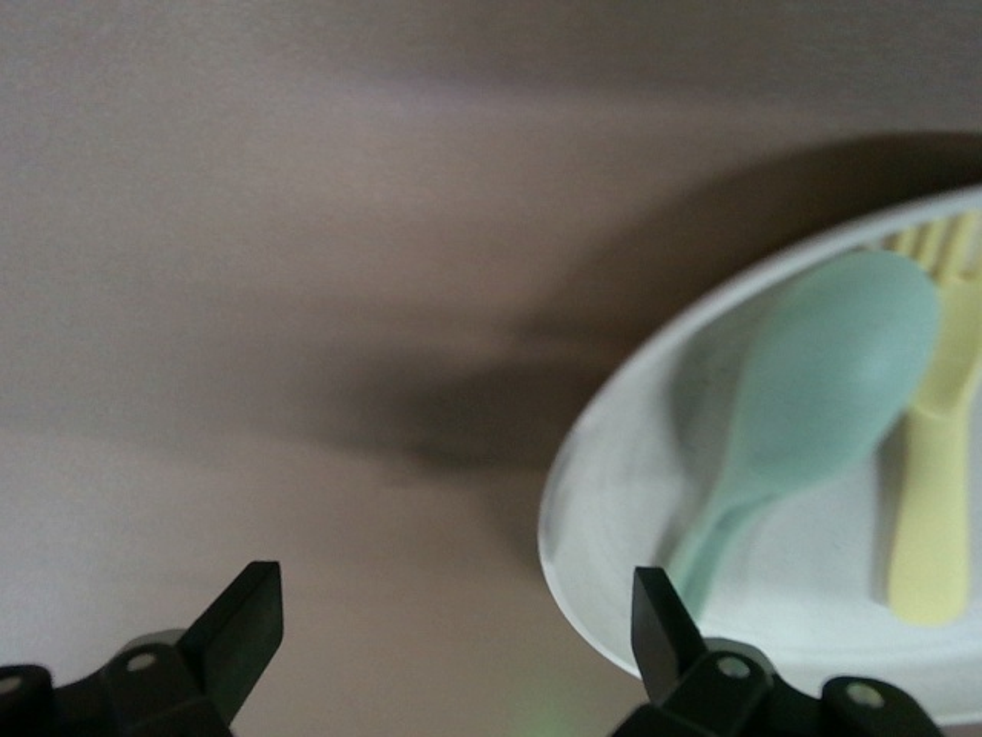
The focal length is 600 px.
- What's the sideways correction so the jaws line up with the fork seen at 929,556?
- Roughly 143 mm right.
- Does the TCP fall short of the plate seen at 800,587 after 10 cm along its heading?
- no
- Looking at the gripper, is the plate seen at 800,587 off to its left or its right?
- right
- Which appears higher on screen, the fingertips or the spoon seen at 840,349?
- In the frame, the spoon seen at 840,349 appears higher than the fingertips.
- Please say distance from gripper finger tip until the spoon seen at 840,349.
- Looks like 114 mm.
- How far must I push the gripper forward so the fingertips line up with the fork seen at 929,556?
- Approx. 17 mm.
